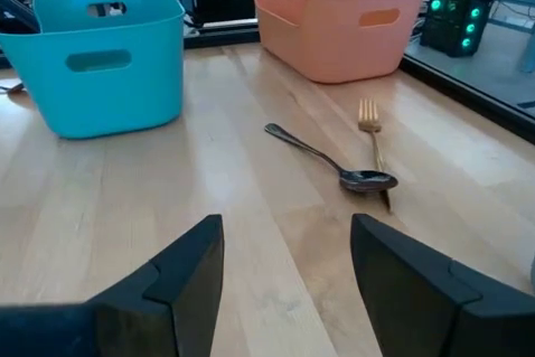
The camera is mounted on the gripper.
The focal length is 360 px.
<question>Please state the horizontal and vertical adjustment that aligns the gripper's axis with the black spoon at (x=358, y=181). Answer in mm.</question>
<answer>Go 79 millimeters to the right and 58 millimeters down.</answer>
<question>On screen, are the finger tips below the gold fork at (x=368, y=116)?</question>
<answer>Yes.</answer>
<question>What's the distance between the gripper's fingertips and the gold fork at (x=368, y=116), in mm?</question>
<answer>Estimated at 337 millimeters.</answer>
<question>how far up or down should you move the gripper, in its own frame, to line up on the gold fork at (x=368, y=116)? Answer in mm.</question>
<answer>The TCP, moving up or down in the end effector's frame to center on the gold fork at (x=368, y=116), needs to go 30 millimeters down.</answer>
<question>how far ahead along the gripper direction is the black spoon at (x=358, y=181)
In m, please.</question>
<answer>Roughly 0.185 meters.</answer>
